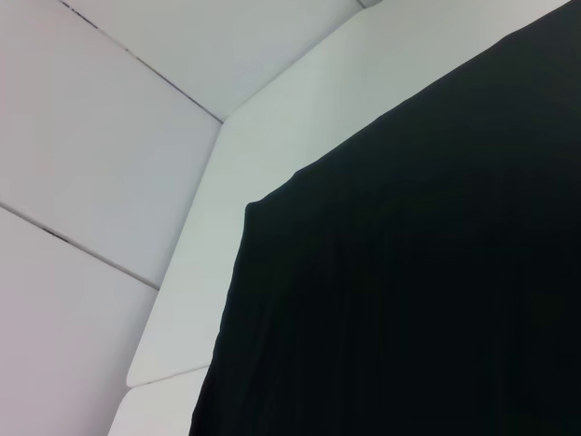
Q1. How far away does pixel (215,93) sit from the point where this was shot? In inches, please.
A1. 42.5 inches

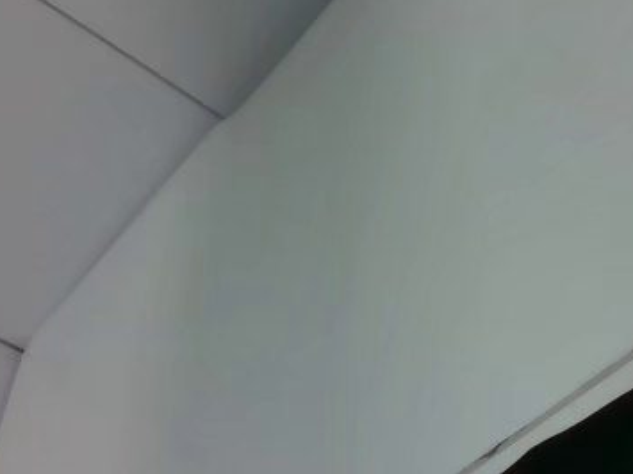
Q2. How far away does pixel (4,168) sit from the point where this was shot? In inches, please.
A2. 40.8 inches

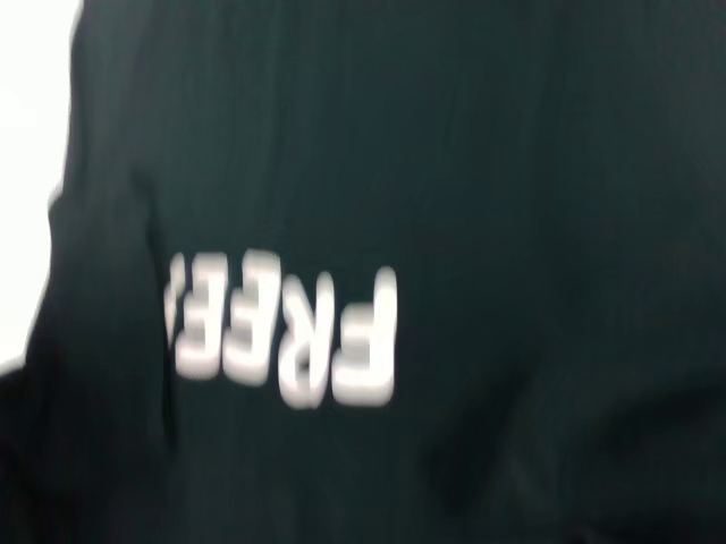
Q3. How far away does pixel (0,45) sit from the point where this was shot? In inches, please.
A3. 23.2 inches

